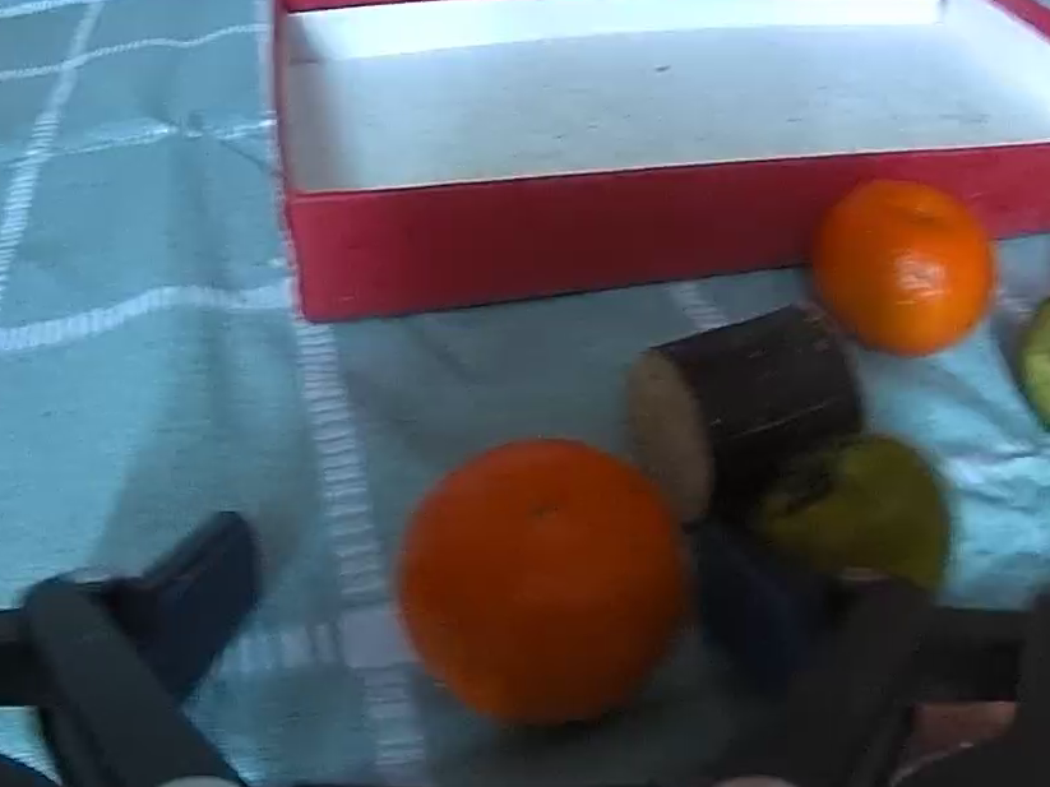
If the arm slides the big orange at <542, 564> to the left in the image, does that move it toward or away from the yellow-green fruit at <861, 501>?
away from
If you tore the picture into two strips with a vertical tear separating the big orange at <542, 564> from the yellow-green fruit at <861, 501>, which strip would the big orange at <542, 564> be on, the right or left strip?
left
